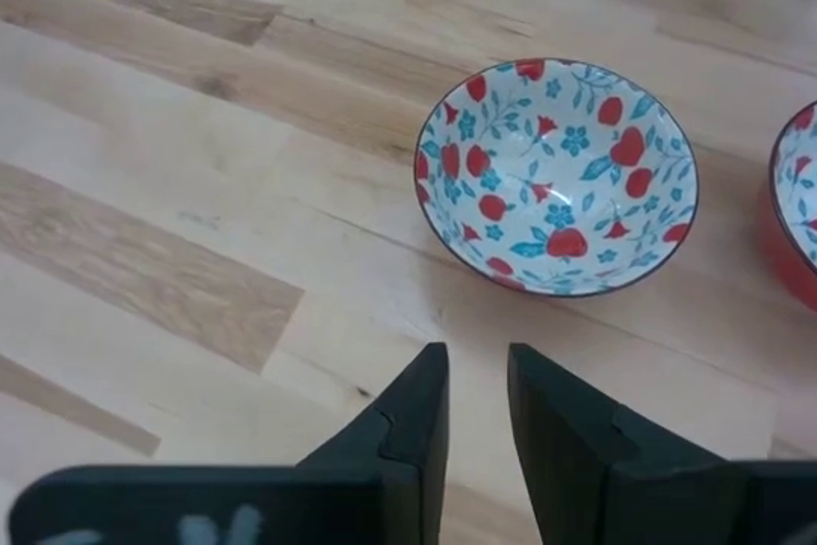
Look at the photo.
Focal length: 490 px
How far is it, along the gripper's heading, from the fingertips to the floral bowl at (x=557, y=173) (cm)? 16.3
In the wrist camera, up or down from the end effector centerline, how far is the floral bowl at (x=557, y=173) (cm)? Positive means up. 1.6
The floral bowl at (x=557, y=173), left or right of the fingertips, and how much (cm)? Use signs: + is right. 5.6
